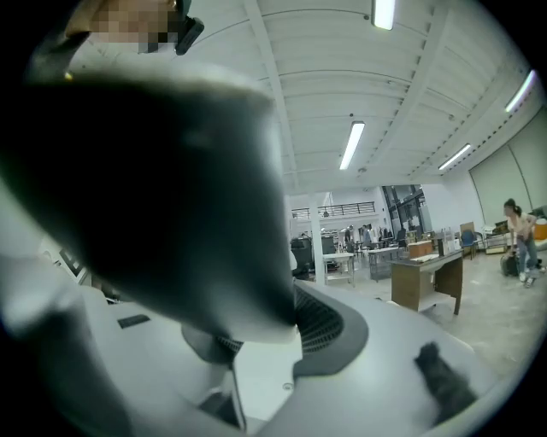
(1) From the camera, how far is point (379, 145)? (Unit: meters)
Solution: 2.136
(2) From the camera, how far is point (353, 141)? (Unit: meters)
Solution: 1.759
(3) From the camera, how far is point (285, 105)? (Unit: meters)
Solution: 1.392
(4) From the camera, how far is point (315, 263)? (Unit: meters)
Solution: 3.225
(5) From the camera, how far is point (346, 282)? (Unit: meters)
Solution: 3.105
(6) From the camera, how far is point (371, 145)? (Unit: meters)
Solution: 2.194
